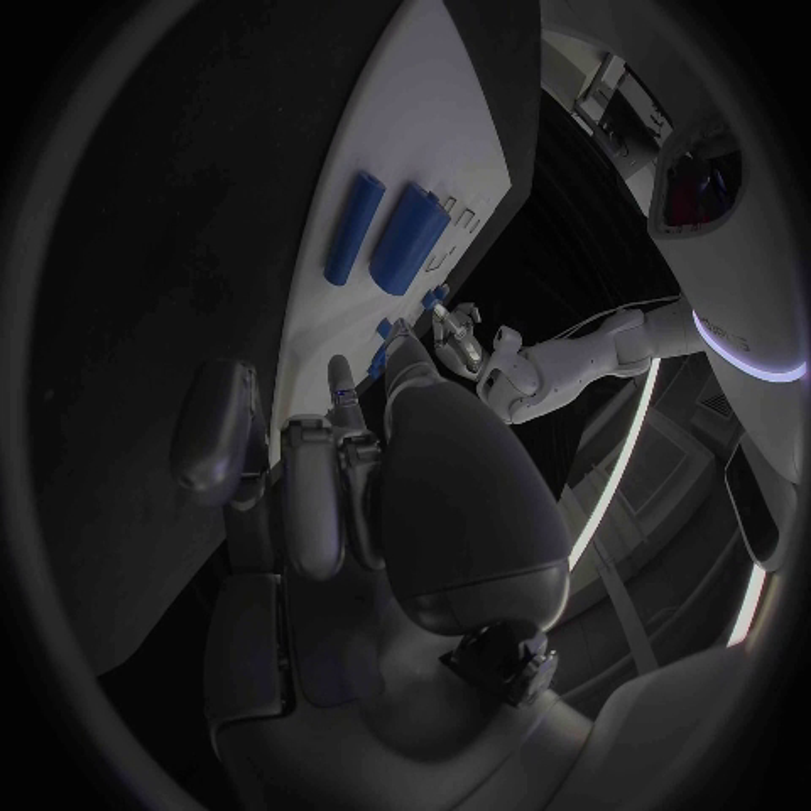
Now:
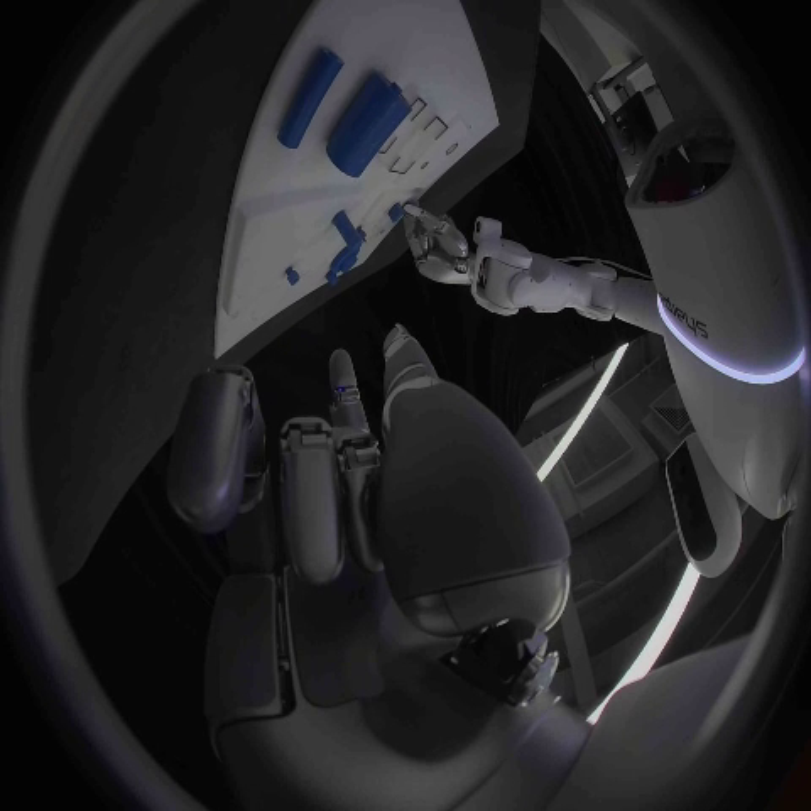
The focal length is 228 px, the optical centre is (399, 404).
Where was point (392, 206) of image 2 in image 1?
[425, 295]
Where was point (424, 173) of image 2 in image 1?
[452, 257]
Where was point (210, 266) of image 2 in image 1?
[264, 398]
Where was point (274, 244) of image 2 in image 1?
[325, 367]
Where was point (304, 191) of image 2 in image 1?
[349, 311]
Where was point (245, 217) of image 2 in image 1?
[298, 354]
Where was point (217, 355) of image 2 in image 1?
[271, 467]
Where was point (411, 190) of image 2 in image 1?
[440, 274]
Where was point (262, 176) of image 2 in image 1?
[310, 311]
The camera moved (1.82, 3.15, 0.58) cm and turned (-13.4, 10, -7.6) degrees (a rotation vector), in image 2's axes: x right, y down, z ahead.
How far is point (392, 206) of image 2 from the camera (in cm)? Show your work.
Match in image 1: (425, 295)
Lens distortion: too large to triangulate
Depth: about 30.9 cm
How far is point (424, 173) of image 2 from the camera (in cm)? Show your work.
Match in image 1: (452, 257)
Lens distortion: too large to triangulate
Depth: about 27.0 cm
